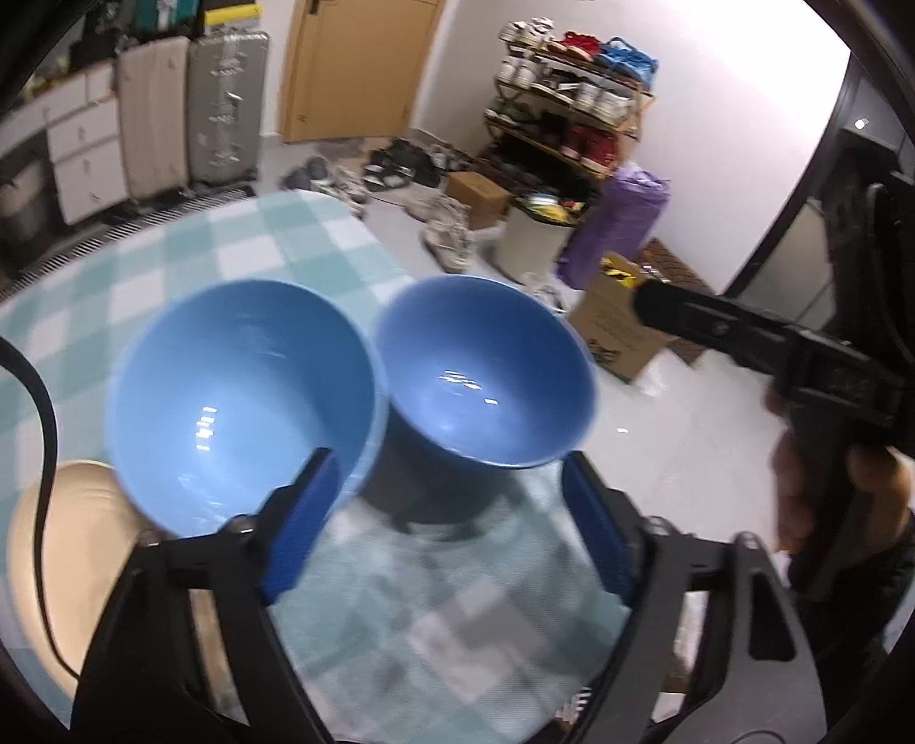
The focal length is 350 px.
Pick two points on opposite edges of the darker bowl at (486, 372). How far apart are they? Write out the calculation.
Actual span ≈ 16.1 cm
Edge pixels: (378, 333), (595, 410)
Apparent span = √((595 - 378)² + (410 - 333)²) = 230 px
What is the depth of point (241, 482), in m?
0.205
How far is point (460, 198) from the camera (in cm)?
137.8
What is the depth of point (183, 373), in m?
0.194
